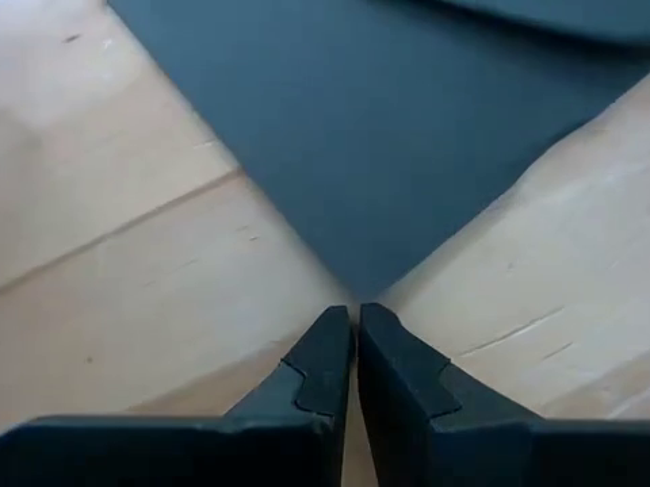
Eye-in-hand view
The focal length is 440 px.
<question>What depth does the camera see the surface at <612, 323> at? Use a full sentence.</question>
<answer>The surface at <612, 323> has a depth from the camera of 4.0 in.</answer>
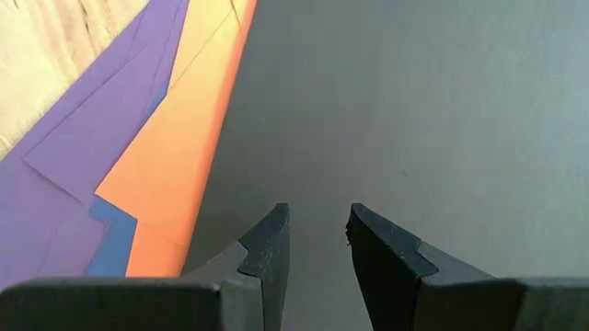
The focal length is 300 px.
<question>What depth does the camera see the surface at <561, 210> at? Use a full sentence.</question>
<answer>The surface at <561, 210> has a depth from the camera of 6.7 in.</answer>
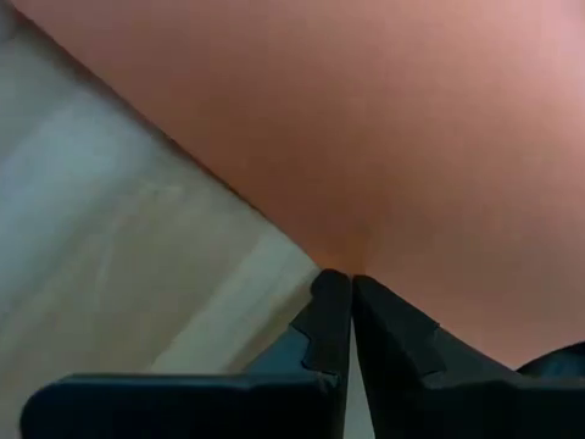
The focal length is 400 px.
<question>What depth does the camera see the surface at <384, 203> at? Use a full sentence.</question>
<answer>The surface at <384, 203> has a depth from the camera of 4.0 in.</answer>
